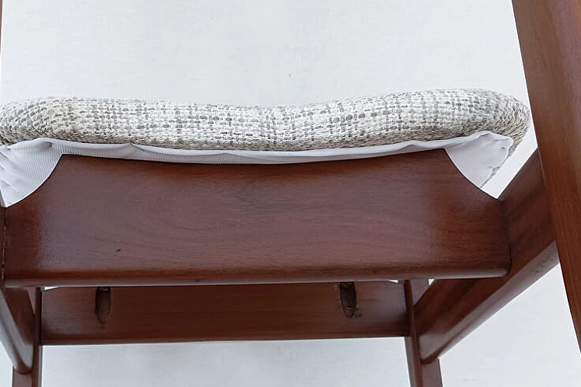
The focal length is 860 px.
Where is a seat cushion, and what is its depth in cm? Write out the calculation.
Pixel: (255, 134)
Opposite edges: (0, 141), (526, 125)
Size in pixels = sqrt((526 - 0)**2 + (141 - 125)**2) = 526 px
Physical size ~ 41.0 cm
Distance = focal length * physical size / size in pixels = 860 * 41.0 / 526 = 67.0 cm
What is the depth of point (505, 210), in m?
0.73
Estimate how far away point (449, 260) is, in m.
0.72
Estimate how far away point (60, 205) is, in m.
0.71
